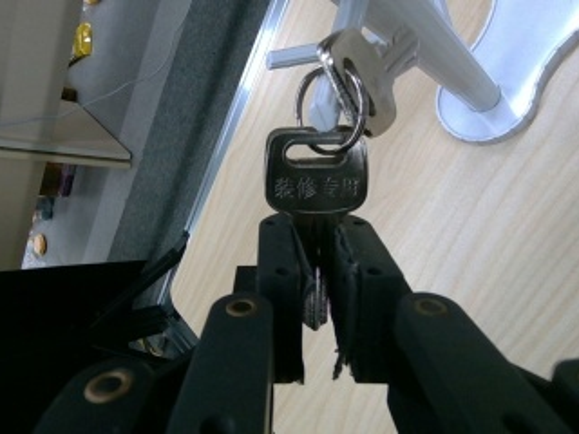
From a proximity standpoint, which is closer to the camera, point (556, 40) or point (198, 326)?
point (556, 40)

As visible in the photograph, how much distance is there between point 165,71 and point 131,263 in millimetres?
679

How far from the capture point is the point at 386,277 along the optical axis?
7.7cm

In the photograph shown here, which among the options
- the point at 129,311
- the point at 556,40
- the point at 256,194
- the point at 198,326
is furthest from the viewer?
the point at 129,311

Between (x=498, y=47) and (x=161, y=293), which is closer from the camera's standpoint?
(x=498, y=47)

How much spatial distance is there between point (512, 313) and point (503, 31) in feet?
0.585

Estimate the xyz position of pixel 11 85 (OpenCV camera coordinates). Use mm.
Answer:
(-818, -386, 1120)

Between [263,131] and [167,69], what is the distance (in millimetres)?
1154

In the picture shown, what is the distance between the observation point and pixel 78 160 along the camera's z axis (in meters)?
1.332

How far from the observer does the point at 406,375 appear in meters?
0.070

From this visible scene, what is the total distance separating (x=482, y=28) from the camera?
26.0 centimetres

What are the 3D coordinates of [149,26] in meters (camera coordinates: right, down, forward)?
(-0.520, -0.707, 1.427)

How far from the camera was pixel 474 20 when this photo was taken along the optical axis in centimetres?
26.3

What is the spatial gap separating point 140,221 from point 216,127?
0.494 meters

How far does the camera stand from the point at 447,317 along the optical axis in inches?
2.69

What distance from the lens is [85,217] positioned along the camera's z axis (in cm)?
166.8

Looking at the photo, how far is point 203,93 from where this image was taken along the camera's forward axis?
1.258 meters
